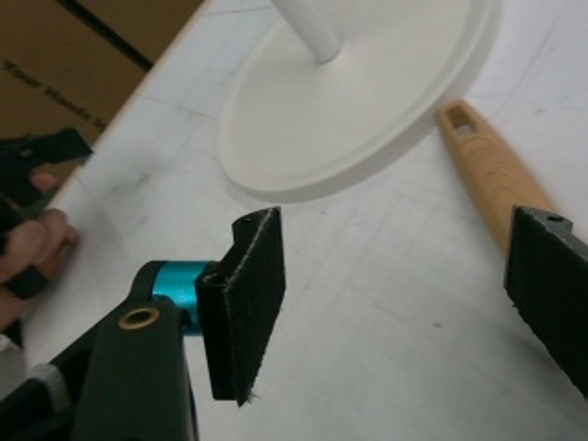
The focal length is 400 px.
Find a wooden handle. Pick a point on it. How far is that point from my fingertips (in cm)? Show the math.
Where the fingertips would meet: pixel (386, 243), depth ≈ 11.2 cm
Wooden handle: pixel (502, 186), depth ≈ 14.0 cm
Forward = object depth - fingertip depth = 14.0 - 11.2 = 2.8 cm
Right of the fingertips ≈ 4.3 cm
Down from the fingertips ≈ -1.8 cm
Distance = √(forward² + right² + down²) = √(2.8² + 4.3² + (-1.8)²) = 5.4 cm
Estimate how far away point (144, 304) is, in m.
0.07
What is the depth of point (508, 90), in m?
0.18
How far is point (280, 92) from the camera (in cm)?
27.2
